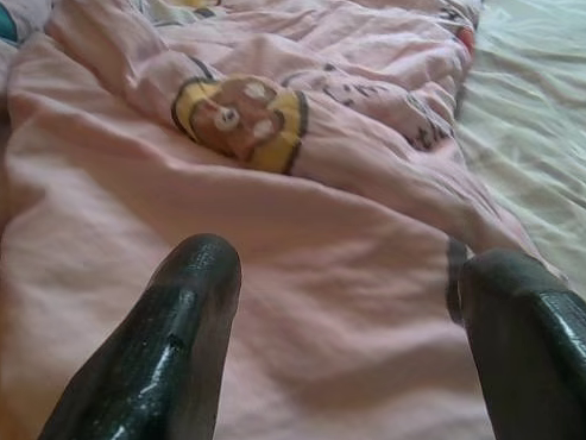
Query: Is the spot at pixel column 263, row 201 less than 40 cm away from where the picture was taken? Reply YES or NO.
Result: YES
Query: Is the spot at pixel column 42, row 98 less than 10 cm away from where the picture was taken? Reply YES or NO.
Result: NO
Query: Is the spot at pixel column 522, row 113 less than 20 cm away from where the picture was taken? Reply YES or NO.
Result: NO
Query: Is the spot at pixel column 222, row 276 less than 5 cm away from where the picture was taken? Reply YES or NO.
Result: NO
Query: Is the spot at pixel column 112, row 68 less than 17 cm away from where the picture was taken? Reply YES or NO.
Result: NO
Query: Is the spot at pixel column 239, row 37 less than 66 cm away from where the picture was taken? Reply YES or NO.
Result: YES
